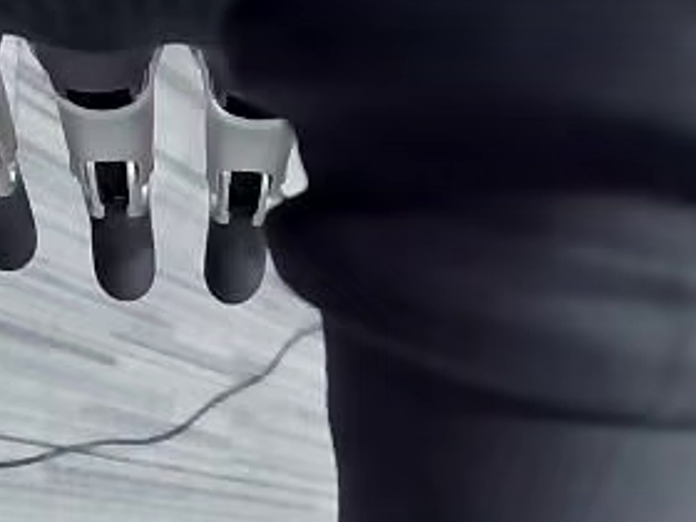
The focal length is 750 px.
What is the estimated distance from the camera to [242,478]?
95.1 cm

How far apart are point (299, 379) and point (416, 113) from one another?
3.481ft

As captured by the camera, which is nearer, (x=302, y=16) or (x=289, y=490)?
(x=302, y=16)

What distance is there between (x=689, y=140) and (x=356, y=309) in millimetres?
29

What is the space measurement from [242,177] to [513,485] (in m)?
0.092

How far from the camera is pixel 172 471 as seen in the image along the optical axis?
858 mm

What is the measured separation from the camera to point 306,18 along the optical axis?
2.56 inches

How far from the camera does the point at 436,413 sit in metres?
0.072

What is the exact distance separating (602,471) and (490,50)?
38 mm

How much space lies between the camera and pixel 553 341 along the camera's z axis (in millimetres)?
66

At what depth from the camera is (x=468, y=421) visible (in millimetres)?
71

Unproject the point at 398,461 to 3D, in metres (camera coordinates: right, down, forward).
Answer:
(0.005, 0.021, 0.075)

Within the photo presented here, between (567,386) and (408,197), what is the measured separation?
0.021 metres

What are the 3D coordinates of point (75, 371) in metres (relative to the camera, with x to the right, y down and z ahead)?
(-0.298, 0.119, 0.782)

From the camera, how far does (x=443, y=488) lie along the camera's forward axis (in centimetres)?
7.4

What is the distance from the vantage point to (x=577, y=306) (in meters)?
0.065

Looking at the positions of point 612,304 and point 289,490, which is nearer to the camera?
point 612,304

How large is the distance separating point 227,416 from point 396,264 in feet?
3.045

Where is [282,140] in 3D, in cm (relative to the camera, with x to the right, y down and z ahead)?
(-1.2, -2.1, 13.6)

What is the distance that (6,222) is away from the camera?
0.165m

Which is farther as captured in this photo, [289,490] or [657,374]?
[289,490]
